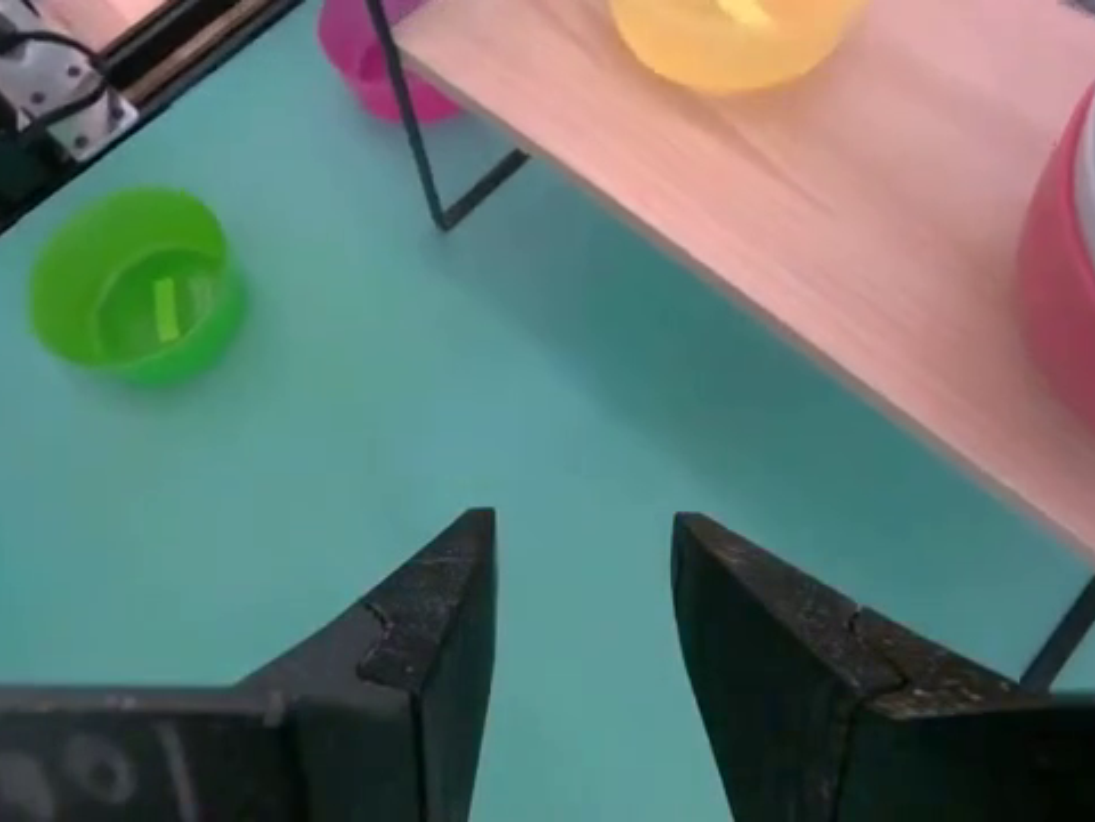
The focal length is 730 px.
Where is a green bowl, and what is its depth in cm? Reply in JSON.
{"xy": [135, 277], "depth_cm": 48.4}
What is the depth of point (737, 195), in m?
0.298
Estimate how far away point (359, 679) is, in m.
0.059
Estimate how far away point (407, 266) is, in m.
0.483
